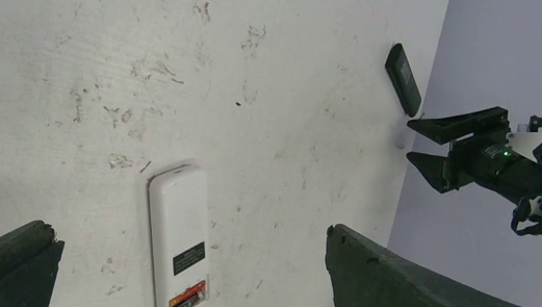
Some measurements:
> How much depth separates the spot at (126, 178) from the spot at (500, 202)?
492 mm
> How much depth separates the spot at (293, 154) from the spot at (519, 71)?
317 mm
> The spot at (486, 218) is how far from the spot at (293, 154)?
471 mm
